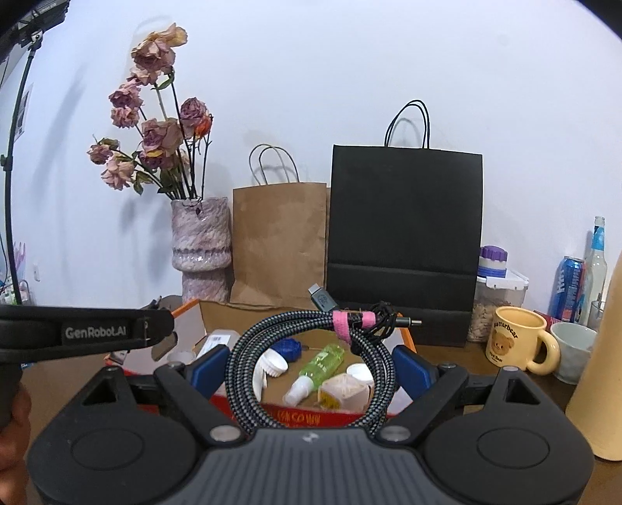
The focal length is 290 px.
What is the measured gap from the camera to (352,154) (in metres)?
0.435

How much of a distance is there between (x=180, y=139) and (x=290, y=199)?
0.240 meters

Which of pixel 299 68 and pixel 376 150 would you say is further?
pixel 299 68

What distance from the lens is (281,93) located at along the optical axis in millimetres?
528

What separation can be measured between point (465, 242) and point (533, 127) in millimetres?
341

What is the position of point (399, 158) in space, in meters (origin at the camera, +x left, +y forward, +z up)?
(-0.138, 0.416, 0.195)

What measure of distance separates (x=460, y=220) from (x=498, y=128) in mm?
259

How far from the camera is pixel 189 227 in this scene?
0.522 meters

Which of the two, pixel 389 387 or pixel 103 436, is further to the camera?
pixel 389 387

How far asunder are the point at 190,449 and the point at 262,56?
723 millimetres

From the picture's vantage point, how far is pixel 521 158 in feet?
1.431

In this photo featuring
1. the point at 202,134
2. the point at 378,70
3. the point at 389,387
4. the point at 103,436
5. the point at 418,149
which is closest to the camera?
the point at 103,436

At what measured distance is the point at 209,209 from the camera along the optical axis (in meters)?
0.528

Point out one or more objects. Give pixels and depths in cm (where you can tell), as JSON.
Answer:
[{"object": "orange-edged cardboard box", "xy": [202, 311], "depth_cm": 46.3}, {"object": "braided grey-and-black cable", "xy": [311, 350]}]

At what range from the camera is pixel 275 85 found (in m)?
0.525

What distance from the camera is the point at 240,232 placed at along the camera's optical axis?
582mm

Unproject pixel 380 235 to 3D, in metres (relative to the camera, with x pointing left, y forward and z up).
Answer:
(-0.107, 0.450, 0.073)

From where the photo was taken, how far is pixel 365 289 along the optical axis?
0.473 metres
